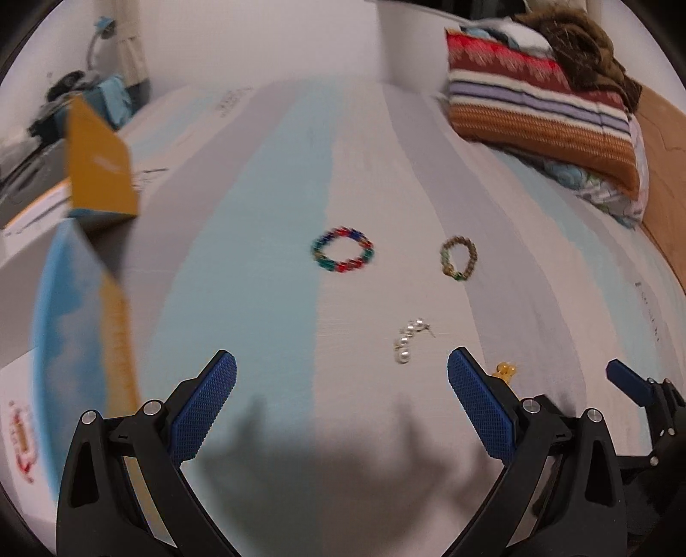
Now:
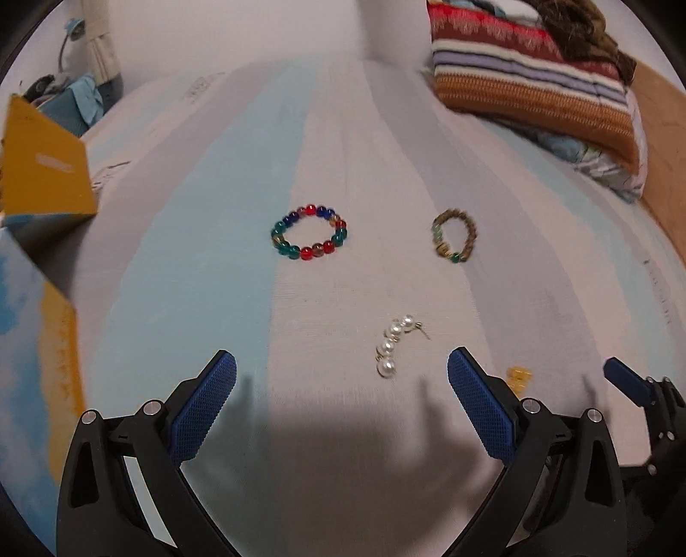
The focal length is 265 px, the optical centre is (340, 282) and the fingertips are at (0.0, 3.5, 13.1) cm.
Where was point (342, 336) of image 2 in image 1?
[370, 332]
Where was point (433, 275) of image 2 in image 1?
[440, 289]
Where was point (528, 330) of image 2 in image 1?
[515, 338]
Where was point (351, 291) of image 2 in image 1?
[376, 298]
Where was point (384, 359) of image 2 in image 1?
[401, 349]
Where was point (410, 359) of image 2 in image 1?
[420, 352]
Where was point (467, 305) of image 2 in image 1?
[466, 314]
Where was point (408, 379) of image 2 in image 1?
[419, 367]
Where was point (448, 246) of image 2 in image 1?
[453, 267]
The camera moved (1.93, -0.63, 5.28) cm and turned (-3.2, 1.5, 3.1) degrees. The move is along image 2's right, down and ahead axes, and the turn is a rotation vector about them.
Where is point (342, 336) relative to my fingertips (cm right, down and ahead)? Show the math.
In image 1: (370, 332)
Lens distortion: small
Corrected for the turn = (370, 332) rotated by (3.2, -1.5, -3.1) degrees = (365, 315)
Shift in x = 365 − 342 = 23 px
Pixels from centre = 365 − 340 = 25 px
Depth = (focal length × move right − pixels from centre × move ahead) ÷ shift = (265 × 1.93 − 25 × 5.28) ÷ 23 = (511.45 − 132) ÷ 23 = 379.45 ÷ 23 = 16.5 cm
Right of the camera = (x − centre x) × depth ÷ focal length = (342 − 340) × 16.5 ÷ 265 = 0.1 cm
Down from the camera = (y − centre y) × depth ÷ focal length = (336 − 282) × 16.5 ÷ 265 = 3.4 cm
From the fingertips = (right, down, depth) − fingertips = (0.1, 3.4, 16.5) − (0.0, 3.5, 13.1) = (0.1, -0.1, 3.4) cm
Would closing now pinch that exact spot? no
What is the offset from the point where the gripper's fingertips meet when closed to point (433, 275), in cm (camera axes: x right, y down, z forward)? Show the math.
In image 1: (440, 289)
Lens distortion: small
Corrected for the turn = (440, 289) rotated by (3.2, -1.5, -3.1) degrees = (432, 269)
Shift in y = 269 − 275 = -6 px, too small to triangulate
Depth by eye ≈ 20.1 cm
Right of the camera ≈ 7.4 cm
Down from the camera ≈ -0.6 cm
From the fingertips = (right, down, depth) − fingertips = (7.4, -0.6, 20.1) − (0.0, 3.5, 13.1) = (7.4, -4.1, 7.0) cm
Would closing now pinch that exact spot? no
